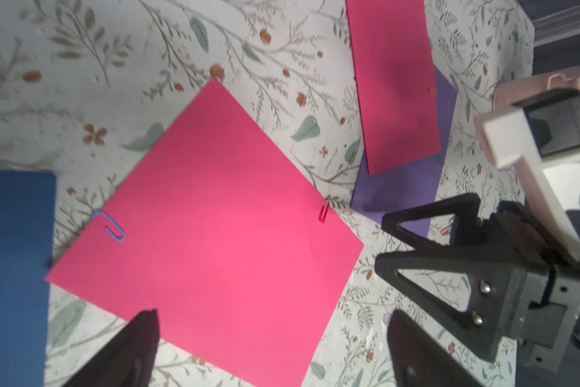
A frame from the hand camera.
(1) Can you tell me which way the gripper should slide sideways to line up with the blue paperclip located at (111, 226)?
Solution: Left.
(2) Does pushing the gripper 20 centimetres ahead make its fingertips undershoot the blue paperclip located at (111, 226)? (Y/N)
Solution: N.
